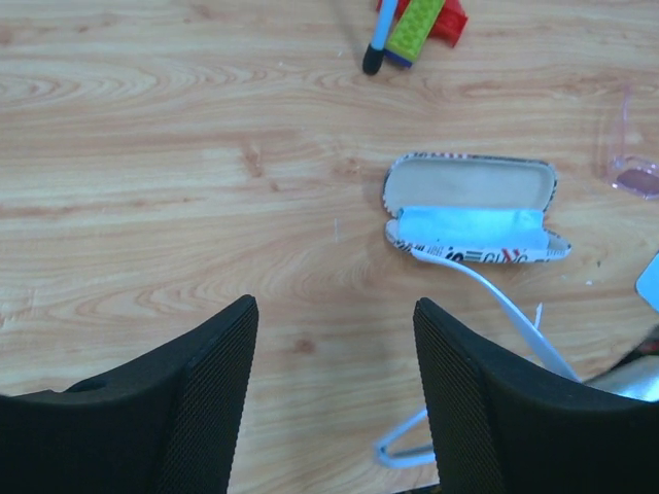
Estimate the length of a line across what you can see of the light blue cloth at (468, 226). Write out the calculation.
Actual size: about 13.5 cm
Endpoints: (398, 225), (542, 229)
Size in the image = sqrt((542 - 398)^2 + (229 - 225)^2) = 144 px
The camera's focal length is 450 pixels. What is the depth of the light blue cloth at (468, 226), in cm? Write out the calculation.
Depth = focal length * actual size / size in the image = 450 * 13.5 / 144 = 42.2 cm
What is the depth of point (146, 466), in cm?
6.6
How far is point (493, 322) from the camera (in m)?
0.387
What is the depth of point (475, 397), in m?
0.084
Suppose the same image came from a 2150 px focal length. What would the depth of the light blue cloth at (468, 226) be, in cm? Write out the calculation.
Depth = focal length * actual size / size in the image = 2150 * 13.5 / 144 = 201.6 cm
